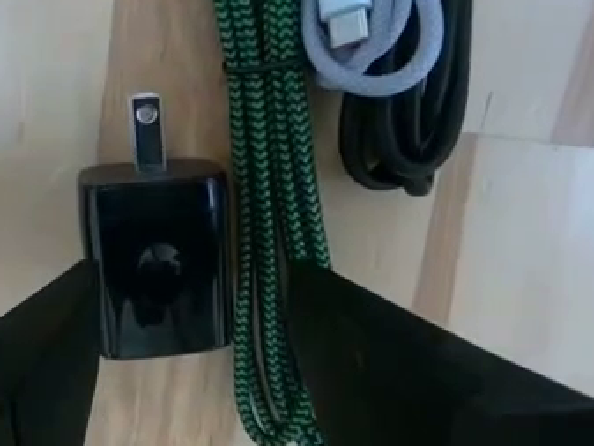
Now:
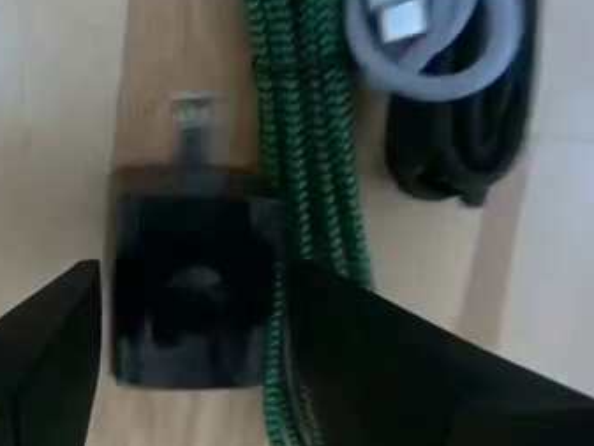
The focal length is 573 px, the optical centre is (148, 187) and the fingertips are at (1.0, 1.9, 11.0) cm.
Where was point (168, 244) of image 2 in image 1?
[134, 226]
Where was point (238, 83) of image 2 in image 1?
[211, 84]
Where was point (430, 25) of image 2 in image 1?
[372, 31]
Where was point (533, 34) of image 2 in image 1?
[463, 40]
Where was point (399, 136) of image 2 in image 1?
[349, 130]
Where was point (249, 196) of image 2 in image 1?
[206, 179]
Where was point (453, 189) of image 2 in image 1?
[399, 179]
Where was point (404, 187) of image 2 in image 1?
[356, 177]
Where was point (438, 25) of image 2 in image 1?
[378, 31]
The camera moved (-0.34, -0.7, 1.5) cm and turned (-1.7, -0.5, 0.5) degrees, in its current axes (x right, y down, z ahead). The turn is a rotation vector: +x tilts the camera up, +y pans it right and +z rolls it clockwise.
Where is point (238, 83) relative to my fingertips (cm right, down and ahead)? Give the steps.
In image 1: (211, 84)
Lens distortion: small
With the camera's turn undone = (211, 84) rotated by (1.7, 0.5, -0.5) degrees = (215, 66)
Parallax in x = 215 − 238 = -23 px
Pixels from centre = 215 − 148 = 67 px
Depth = (focal length × move right − pixels from centre × move ahead) / parallax = (573 × (-0.34) − 67 × 1.5) / (-23) = (-194.82 − 100.5) / (-23) = -295.32 / (-23) = 12.8 cm
Right of the camera = (x − centre x) × depth / focal length = (238 − 148) × 12.8 / 573 = 2.0 cm
Down from the camera = (y − centre y) × depth / focal length = (83 − 187) × 12.8 / 573 = -2.3 cm
Offset = (right, down, depth) − fingertips = (2.0, -2.3, 12.8) − (1.0, 1.9, 11.0) = (1.0, -4.2, 1.8) cm
Would closing now pinch that exact spot? no
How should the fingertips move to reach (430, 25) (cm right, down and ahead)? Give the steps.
In image 1: (372, 31)
Lens distortion: small
With the camera's turn undone = (372, 31) rotated by (1.7, 0.5, -0.5) degrees = (378, 10)
Parallax in x = 378 − 430 = -52 px
Pixels from centre = 378 − 148 = 230 px
Depth = (focal length × move right − pixels from centre × move ahead) / parallax = (573 × (-0.34) − 230 × 1.5) / (-52) = (-194.82 − 345) / (-52) = -539.82 / (-52) = 10.4 cm
Right of the camera = (x − centre x) × depth / focal length = (430 − 148) × 10.4 / 573 = 5.1 cm
Down from the camera = (y − centre y) × depth / focal length = (25 − 187) × 10.4 / 573 = -2.9 cm
Offset = (right, down, depth) − fingertips = (5.1, -2.9, 10.4) − (1.0, 1.9, 11.0) = (4.1, -4.8, -0.6) cm
Would closing now pinch that exact spot? no
